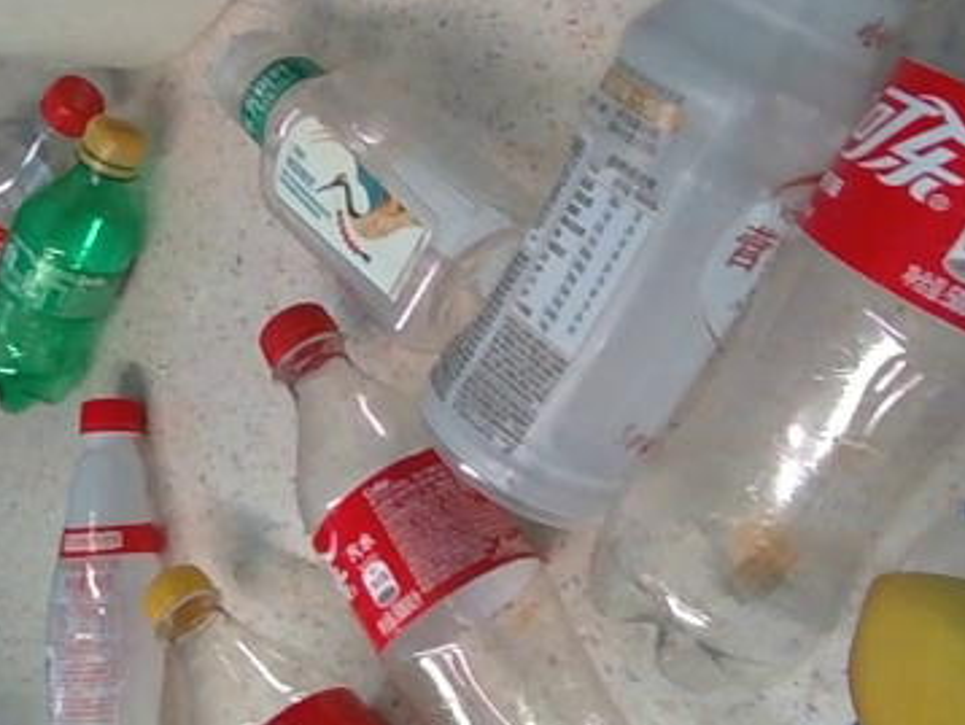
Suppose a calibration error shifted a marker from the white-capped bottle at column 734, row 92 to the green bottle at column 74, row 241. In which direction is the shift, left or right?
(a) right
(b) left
(b) left
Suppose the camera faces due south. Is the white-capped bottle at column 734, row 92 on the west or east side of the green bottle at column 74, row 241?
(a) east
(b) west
(b) west
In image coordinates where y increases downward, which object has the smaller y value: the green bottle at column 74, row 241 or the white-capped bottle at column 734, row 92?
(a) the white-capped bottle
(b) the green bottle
(a) the white-capped bottle
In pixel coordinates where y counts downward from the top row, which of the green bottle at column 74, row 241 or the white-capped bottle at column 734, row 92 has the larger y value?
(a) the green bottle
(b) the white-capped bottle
(a) the green bottle
